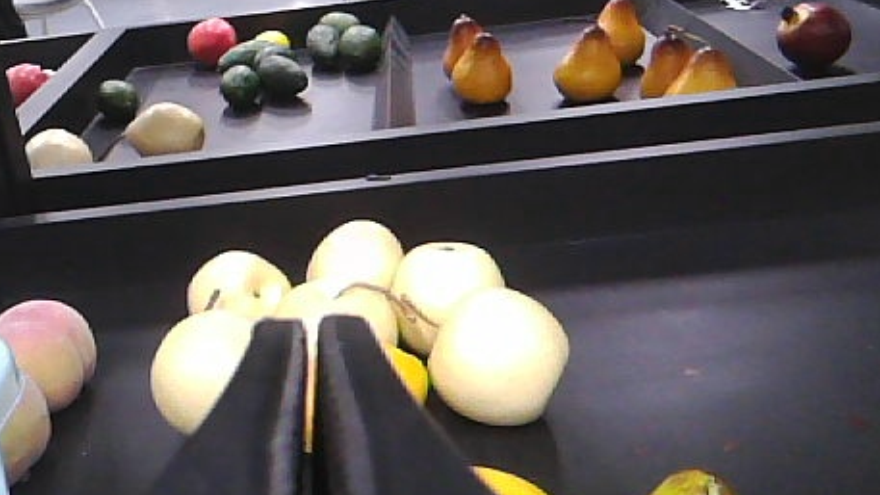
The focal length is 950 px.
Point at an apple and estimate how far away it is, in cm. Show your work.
Pixel: (815, 33)
Opposite edges: (813, 2), (813, 68)
Size in the image = 68 - 2 = 66 px
True size ≈ 7.6 cm
Depth = focal length * true size / size in the image = 950 * 7.6 / 66 = 109.4 cm
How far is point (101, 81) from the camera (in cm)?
141.4
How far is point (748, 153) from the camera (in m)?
0.773
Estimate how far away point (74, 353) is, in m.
0.662
